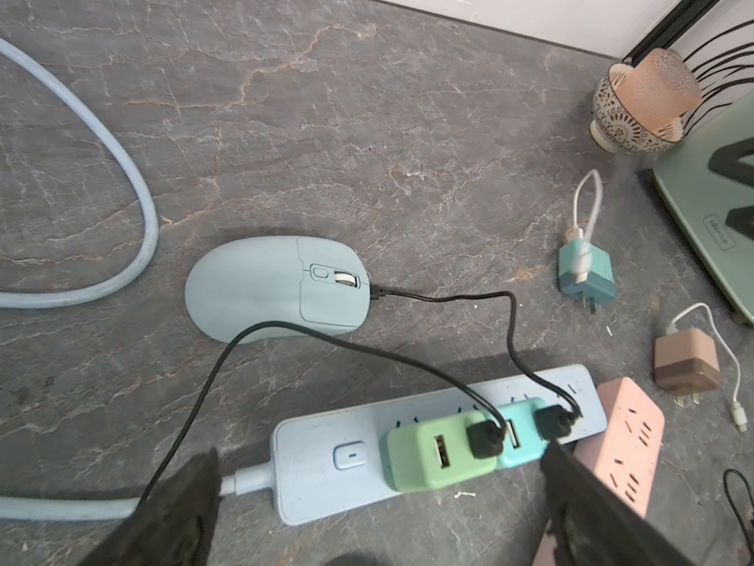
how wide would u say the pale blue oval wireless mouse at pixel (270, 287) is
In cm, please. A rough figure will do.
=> 5cm
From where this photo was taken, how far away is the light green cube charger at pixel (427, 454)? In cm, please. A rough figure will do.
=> 17cm
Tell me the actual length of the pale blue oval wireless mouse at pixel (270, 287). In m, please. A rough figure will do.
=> 0.11m
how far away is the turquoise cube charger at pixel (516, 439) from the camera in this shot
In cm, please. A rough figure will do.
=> 19cm
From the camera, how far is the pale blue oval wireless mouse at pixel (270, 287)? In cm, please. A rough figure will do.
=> 22cm
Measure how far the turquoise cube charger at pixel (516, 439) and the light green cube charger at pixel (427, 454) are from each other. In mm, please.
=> 50mm
